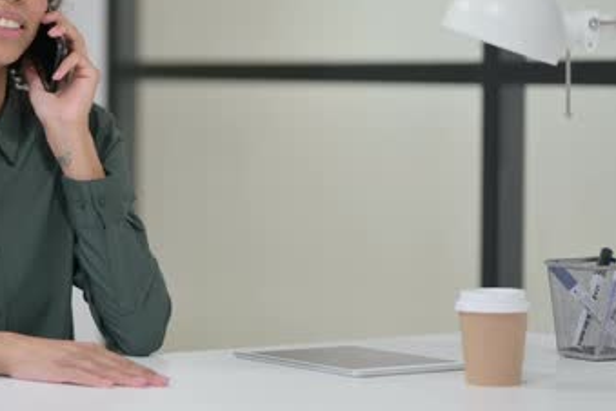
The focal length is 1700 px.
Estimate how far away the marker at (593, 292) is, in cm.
230.5
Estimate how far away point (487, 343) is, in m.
2.004
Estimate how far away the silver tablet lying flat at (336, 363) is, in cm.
214.3
